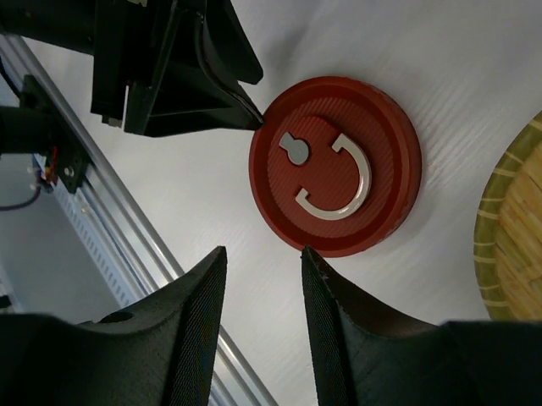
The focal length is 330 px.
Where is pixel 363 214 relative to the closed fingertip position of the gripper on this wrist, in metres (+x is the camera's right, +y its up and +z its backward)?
(0.061, 0.015, -0.055)

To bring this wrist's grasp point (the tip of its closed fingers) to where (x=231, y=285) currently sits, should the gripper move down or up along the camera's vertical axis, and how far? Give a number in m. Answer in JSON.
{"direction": "down", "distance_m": 0.052}

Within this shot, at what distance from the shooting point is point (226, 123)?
0.689 feet

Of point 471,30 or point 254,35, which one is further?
point 254,35

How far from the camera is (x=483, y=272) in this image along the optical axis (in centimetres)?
15.9

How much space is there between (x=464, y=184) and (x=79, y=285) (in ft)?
1.73

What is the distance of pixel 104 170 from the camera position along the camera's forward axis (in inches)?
15.90

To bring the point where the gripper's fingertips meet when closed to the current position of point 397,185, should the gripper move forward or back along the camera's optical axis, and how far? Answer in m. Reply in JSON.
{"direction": "forward", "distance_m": 0.036}

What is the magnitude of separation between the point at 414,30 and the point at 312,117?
0.238 ft

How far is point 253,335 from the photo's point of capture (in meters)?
0.29

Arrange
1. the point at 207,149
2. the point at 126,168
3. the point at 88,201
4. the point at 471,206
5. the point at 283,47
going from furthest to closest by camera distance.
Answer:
the point at 88,201, the point at 126,168, the point at 207,149, the point at 283,47, the point at 471,206

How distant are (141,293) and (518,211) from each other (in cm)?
37.3

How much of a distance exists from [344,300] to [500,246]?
11.6 centimetres

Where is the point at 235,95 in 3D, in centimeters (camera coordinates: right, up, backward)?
(-1.9, 6.0, -18.0)

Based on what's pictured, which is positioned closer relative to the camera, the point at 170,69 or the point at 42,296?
the point at 170,69

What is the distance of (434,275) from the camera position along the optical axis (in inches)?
7.62

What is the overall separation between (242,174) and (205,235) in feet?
0.25

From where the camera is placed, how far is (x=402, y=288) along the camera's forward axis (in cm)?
20.6

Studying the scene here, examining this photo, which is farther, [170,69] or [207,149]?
[207,149]

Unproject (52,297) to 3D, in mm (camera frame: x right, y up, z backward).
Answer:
(-390, -163, -584)

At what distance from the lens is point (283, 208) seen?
23.9 centimetres

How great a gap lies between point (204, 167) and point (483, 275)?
22.5cm

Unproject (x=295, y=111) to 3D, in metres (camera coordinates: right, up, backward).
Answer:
(0.016, 0.064, -0.223)

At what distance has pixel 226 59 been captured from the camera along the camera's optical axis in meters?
0.21

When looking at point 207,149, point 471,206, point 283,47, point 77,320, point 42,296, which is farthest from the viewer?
point 42,296

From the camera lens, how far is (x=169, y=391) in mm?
66

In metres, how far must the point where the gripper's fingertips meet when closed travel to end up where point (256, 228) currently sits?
0.12
